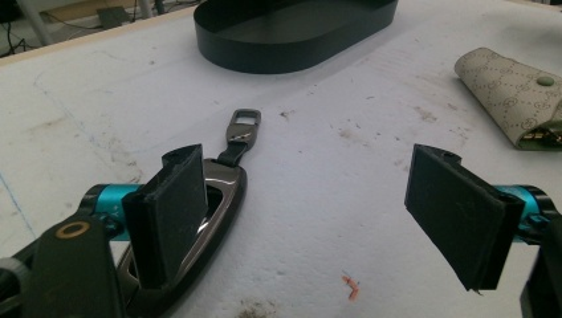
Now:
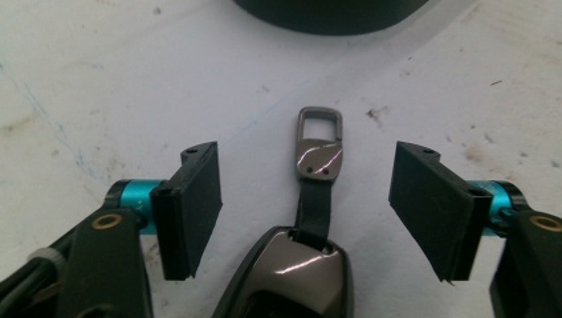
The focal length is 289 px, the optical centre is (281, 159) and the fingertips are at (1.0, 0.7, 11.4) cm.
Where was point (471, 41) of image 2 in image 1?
[359, 76]
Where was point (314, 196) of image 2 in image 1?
[233, 149]
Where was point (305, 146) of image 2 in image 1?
[233, 126]
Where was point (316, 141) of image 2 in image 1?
[241, 124]
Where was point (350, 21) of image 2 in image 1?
[276, 65]
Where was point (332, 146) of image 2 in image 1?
[250, 127]
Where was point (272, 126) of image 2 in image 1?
[217, 120]
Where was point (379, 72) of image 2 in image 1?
[293, 92]
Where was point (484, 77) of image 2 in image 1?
[363, 95]
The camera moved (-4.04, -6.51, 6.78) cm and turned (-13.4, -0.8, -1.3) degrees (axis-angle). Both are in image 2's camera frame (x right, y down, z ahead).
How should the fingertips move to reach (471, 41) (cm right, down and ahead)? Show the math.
Match in image 1: (359, 76)
Lens distortion: small
Without the rotation = (359, 76) rotated by (13.4, 0.8, 1.3) degrees = (375, -2)
Disparity in x = 375 - 471 = -96 px
Pixels from centre = 375 - 281 = 94 px
Depth = (focal length × move right - pixels from centre × move ahead) / disparity = (289 × (-4.04) - 94 × 6.78) / (-96) = (-1167.56 - 637.32) / (-96) = -1804.88 / (-96) = 18.8 cm
Right of the camera ≈ 12.5 cm
Down from the camera ≈ -7.8 cm
Offset = (right, down, depth) - fingertips = (12.5, -7.8, 18.8) - (1.0, 0.7, 11.4) = (11.5, -8.5, 7.4) cm
Would closing now pinch that exact spot? no
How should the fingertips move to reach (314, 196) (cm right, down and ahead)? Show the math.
Match in image 1: (233, 149)
Lens distortion: small
Without the rotation = (233, 149) rotated by (13.4, 0.8, 1.3) degrees = (236, 79)
Disparity in y = 79 - 196 = -117 px
Pixels from centre = 79 - 159 = -80 px
Depth = (focal length × move down - pixels from centre × move ahead) / disparity = (289 × (-6.51) - (-80) × 6.78) / (-117) = (-1881.39 - (-542.4)) / (-117) = -1338.99 / (-117) = 11.4 cm
Right of the camera = (x - centre x) × depth / focal length = (314 - 281) × 11.4 / 289 = 1.3 cm
Down from the camera = (y - centre y) × depth / focal length = (196 - 159) × 11.4 / 289 = 1.5 cm
Offset = (right, down, depth) - fingertips = (1.3, 1.5, 11.4) - (1.0, 0.7, 11.4) = (0.3, 0.8, 0.0) cm
Would closing now pinch that exact spot? yes
